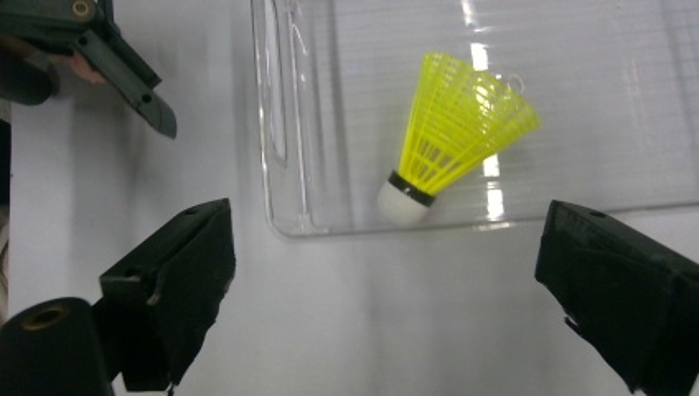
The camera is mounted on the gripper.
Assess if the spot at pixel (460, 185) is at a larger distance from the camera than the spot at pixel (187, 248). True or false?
true
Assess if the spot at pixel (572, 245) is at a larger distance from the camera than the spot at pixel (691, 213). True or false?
false
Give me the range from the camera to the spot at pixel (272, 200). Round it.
The distance from the camera to the spot at pixel (272, 200) is 21 cm.
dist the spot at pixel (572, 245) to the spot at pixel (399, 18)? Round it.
The vector from the spot at pixel (572, 245) to the spot at pixel (399, 18) has a length of 19 cm.
